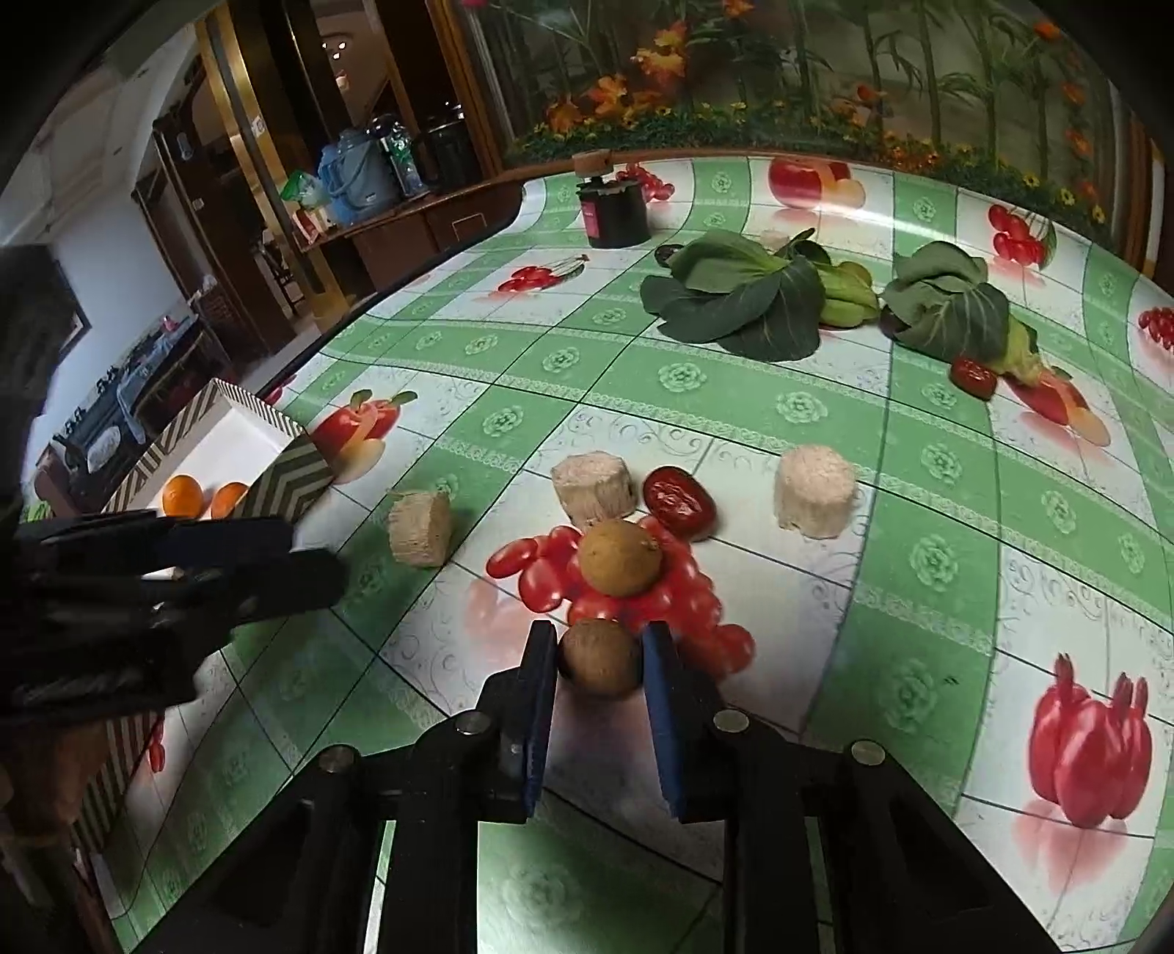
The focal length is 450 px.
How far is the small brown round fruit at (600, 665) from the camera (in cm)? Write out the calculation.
Physical size ≈ 2.0 cm
Edges: (600, 619), (600, 696)
Size in pixels = 696 − 619 = 77 px
Distance = focal length × physical size ÷ size in pixels = 450 × 2.0 ÷ 77 = 11.7 cm
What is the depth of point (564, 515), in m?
0.169
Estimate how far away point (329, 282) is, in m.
1.622
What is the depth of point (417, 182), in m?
1.128
